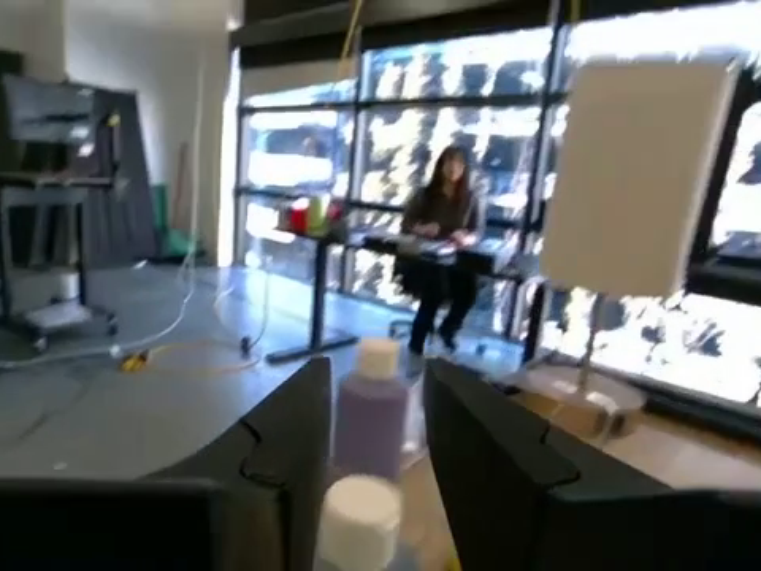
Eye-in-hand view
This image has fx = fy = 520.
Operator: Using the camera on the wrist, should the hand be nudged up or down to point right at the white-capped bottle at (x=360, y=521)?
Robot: down
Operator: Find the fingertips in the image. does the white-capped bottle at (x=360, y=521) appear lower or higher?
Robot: lower
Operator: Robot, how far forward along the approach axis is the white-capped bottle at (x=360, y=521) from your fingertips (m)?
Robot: 0.041 m
